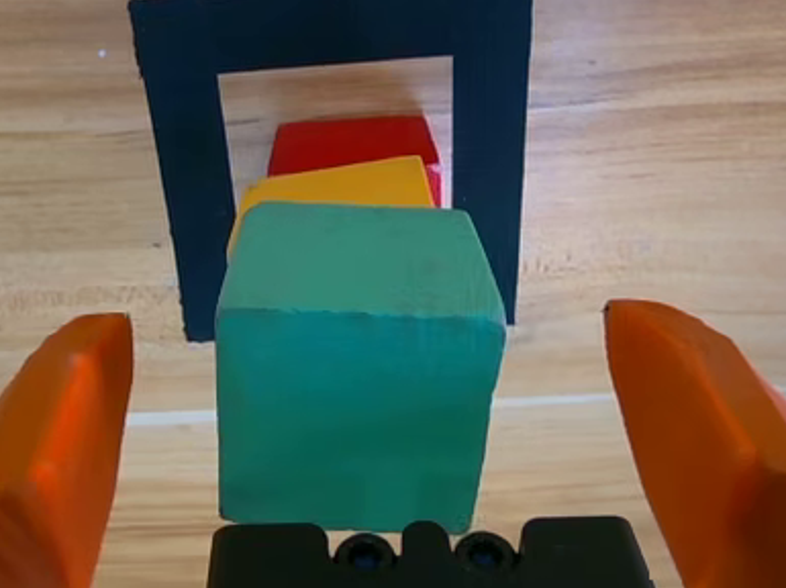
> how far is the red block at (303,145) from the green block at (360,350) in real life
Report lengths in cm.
10.6 cm
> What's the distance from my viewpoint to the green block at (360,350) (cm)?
11.2 cm
